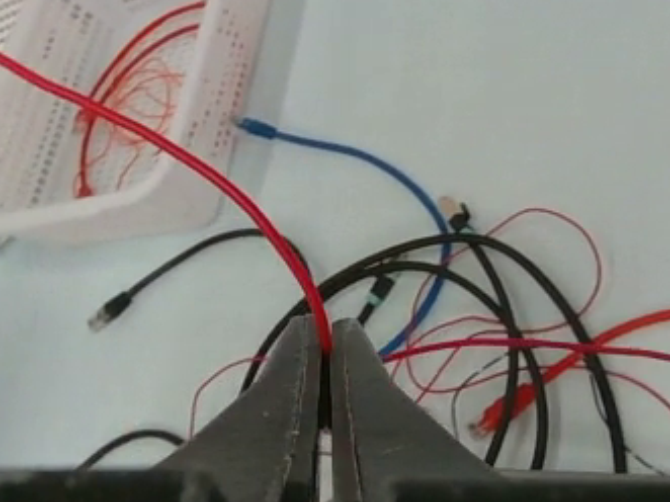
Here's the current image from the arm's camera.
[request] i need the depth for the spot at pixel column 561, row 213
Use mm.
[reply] 503mm
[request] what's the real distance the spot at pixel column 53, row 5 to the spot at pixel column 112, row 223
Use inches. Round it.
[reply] 12in
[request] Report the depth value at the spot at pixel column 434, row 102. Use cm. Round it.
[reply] 60cm
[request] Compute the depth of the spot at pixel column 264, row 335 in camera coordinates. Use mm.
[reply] 573mm
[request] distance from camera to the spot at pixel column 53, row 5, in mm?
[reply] 792mm
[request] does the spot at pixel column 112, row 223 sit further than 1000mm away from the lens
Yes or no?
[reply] no
